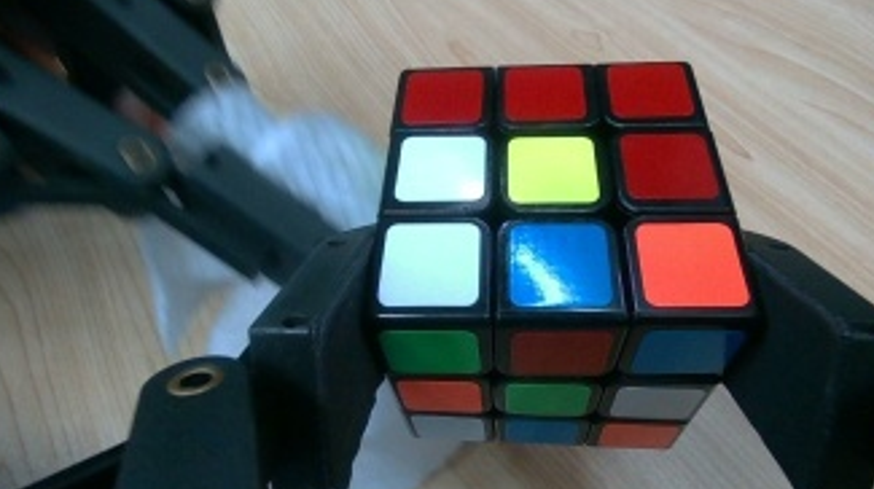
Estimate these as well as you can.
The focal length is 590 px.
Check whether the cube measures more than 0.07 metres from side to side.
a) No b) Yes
a
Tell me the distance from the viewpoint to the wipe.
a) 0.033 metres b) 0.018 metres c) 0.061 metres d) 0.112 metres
d
